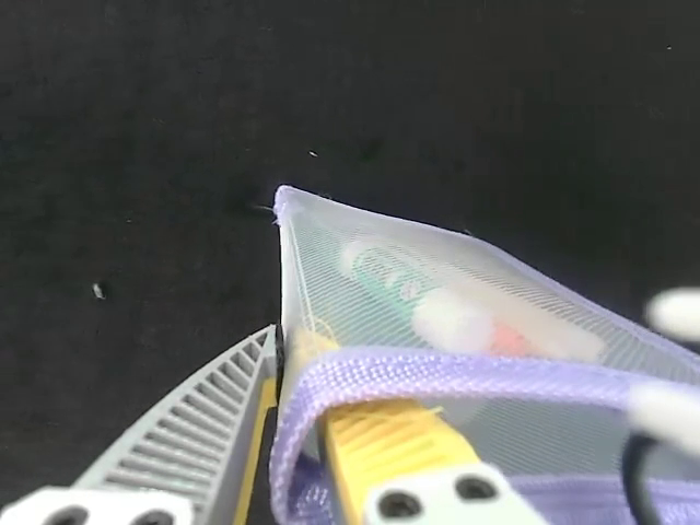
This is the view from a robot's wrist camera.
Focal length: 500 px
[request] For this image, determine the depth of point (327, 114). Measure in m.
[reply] About 0.288 m from the camera.
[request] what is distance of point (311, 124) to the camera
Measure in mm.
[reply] It's 287 mm away.
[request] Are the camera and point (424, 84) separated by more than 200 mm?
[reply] Yes
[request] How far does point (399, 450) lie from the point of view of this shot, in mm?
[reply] Looks like 86 mm.
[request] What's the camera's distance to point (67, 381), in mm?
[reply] 270 mm.
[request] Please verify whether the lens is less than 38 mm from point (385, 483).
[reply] No
